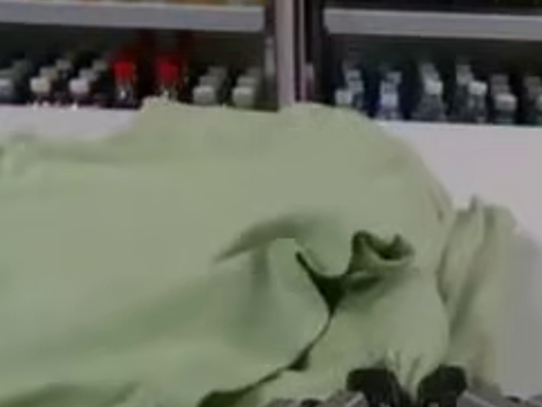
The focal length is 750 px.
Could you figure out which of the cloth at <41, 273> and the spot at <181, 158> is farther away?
The spot at <181, 158>.
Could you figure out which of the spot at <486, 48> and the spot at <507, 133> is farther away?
The spot at <486, 48>.
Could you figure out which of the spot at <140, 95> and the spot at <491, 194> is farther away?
The spot at <140, 95>.
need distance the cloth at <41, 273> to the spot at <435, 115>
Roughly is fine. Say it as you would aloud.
Forty-three inches.
